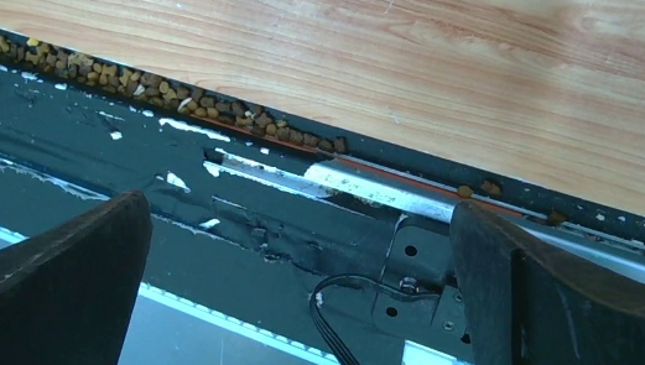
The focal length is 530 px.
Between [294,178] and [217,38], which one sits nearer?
[217,38]

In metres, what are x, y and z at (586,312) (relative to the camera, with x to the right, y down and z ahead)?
(0.035, 0.017, 0.073)

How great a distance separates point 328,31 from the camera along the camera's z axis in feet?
0.786

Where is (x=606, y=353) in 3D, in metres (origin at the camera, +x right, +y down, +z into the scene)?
(0.035, 0.021, 0.068)

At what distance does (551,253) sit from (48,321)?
0.305 feet

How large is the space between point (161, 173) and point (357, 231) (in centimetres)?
11.7

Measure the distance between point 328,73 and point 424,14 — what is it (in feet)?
0.170

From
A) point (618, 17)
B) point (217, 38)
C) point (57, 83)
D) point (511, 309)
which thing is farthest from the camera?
point (57, 83)

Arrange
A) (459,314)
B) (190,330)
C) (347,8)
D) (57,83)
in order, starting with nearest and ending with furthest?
(347,8), (459,314), (57,83), (190,330)

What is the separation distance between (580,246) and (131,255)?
0.198 meters

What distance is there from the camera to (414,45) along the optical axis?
23.1 cm

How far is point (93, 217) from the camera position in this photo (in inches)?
4.76

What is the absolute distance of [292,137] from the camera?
283 mm

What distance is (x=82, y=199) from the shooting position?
32.8 centimetres

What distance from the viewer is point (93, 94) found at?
29.9cm

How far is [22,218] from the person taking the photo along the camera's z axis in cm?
35.2

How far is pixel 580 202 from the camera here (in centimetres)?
24.5

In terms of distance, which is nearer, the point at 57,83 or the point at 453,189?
the point at 453,189

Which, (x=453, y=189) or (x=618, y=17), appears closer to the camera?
(x=618, y=17)

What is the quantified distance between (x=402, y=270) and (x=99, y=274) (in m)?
0.187

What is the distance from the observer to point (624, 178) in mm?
229

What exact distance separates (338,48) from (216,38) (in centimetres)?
6.3

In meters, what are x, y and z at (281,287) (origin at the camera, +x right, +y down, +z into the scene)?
(-0.024, 0.060, 0.312)
